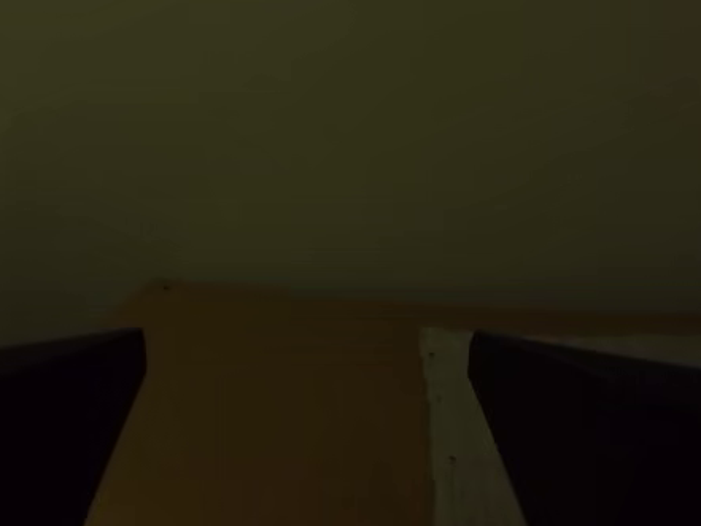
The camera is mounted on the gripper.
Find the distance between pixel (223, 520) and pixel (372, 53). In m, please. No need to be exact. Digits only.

0.45

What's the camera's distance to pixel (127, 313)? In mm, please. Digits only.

465

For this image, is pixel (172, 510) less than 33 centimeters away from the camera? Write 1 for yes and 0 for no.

1

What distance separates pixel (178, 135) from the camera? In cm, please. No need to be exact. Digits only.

57

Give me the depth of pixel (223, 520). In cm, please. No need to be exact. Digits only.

24

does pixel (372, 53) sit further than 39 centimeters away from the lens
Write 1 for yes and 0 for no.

1

